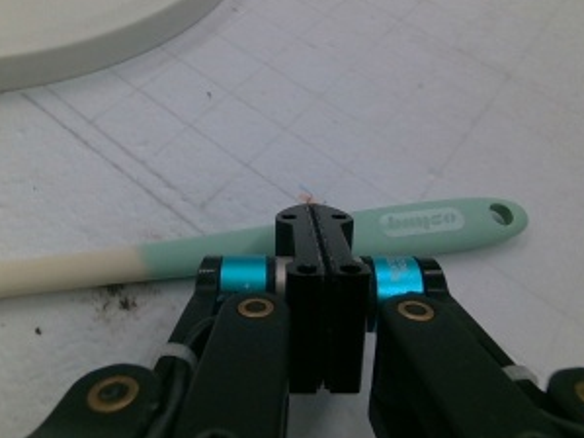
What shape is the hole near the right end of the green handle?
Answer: The hole is roughly oval.
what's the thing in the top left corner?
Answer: It's part of a pale, off-white object with a curved rim, but too little of it shows to say exactly what it is.
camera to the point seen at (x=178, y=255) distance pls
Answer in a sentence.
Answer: The distance from the camera to the point seen at (x=178, y=255) is 0.107 m.
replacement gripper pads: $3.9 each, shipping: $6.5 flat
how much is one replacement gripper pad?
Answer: One replacement gripper pad costs $3.9.
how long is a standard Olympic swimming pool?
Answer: An Olympic swimming pool is 50 metres long.
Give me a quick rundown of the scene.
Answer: A black gripper with bright blue cylindrical parts is closed in front of a long utensil with a mint green and cream handle. The utensil lies across a white surface marked with faint lines and a few dark specks. Part of a pale, curved-edged object shows at the upper left.
